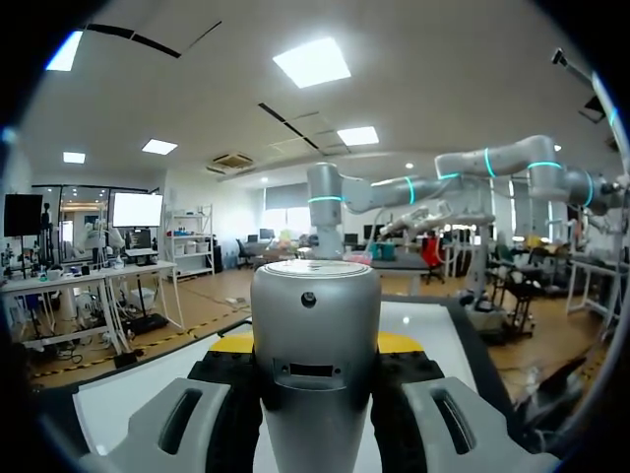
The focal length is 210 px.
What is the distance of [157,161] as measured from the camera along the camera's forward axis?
3.176 meters

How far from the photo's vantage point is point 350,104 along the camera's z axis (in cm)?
222.9

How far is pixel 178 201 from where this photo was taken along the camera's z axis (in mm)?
4055

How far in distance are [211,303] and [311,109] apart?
3087 millimetres

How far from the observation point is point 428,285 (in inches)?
138.66

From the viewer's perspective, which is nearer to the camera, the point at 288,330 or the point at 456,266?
the point at 288,330

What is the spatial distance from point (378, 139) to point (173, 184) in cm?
454.3

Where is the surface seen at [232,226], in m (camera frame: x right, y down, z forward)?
(-2.385, -0.479, 5.379)

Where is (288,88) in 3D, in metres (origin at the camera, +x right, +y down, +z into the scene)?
(-0.346, -1.753, 1.858)

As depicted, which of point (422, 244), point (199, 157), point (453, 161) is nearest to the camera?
point (453, 161)

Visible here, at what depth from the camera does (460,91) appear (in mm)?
1484

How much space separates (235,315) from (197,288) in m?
1.599

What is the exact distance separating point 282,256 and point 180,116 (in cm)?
242.5

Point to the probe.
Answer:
[315,366]

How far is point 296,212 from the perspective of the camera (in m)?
5.364

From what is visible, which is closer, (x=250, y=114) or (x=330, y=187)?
(x=330, y=187)

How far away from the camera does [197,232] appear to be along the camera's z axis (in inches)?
177.61

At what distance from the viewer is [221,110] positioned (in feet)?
6.958
